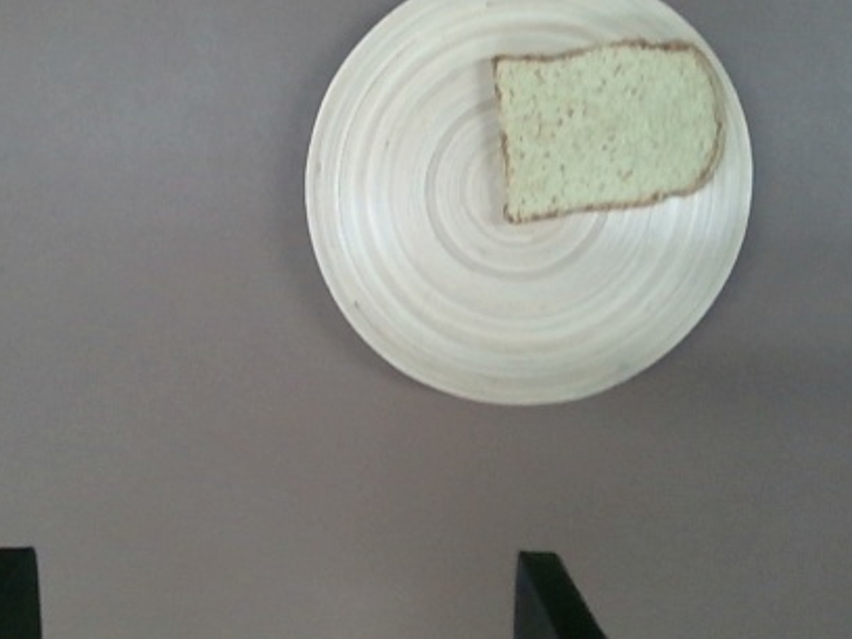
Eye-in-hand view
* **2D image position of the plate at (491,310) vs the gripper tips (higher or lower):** higher
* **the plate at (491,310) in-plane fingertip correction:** right by 12.8 centimeters / up by 1.2 centimeters
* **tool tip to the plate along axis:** 42.8 centimeters
